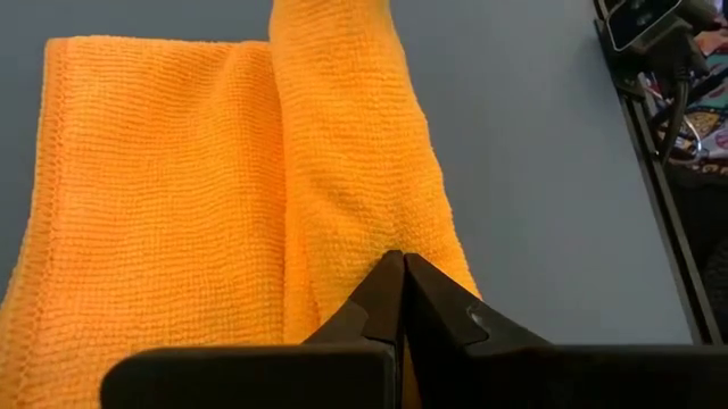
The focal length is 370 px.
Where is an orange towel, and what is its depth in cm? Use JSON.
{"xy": [239, 175], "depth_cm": 12.4}
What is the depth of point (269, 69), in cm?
14.1
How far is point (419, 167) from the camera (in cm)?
11.0
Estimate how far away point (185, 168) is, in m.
0.124
